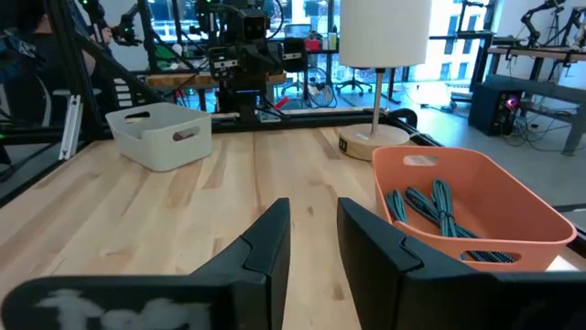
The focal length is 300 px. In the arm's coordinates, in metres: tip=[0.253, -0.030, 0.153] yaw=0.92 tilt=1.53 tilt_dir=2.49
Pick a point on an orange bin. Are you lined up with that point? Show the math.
Orange bin: pixel (519, 227)
Going straight down, the gripper lands: below the image
Error right in the image ≈ 0.216 m
Error up in the image ≈ 0.161 m
Image right, in the arm's axes = (cos(yaw), sin(yaw)) = (cos(0.92), sin(0.92)) = (0.606, 0.796)
Image up, in the arm's axes = (-sin(yaw), cos(yaw)) = (-0.796, 0.606)
Move = error right × image right + error up × image up = 0.216 × (0.606, 0.796) + 0.161 × (-0.796, 0.606) = (0.003, 0.270) m
New position = tip + move = (0.253, -0.030) + (0.003, 0.270) = (0.256, 0.240) m
Length of the move = √(0.003² + 0.270²) = 0.270 m
Lined up (within 0.02 m)? 0.270 ≥ 0.02, so no
